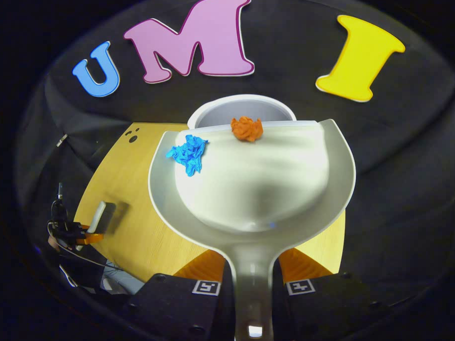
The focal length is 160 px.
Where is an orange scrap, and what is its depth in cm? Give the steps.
Location: (246, 128)
Edge pixels: (231, 129), (263, 129)
Span in the image = 263 - 231 = 32 px
Real span: about 3.5 cm
Depth = focal length * real span / span in the image = 160 * 3.5 / 32 = 17.5 cm
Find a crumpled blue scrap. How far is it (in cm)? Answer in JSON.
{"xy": [188, 153], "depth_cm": 16.5}
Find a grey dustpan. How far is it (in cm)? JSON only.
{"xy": [260, 187], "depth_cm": 15.6}
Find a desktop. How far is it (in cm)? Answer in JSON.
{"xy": [130, 212], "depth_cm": 43.5}
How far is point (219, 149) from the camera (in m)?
0.172
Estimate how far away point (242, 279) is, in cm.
8.1
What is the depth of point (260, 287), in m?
0.074
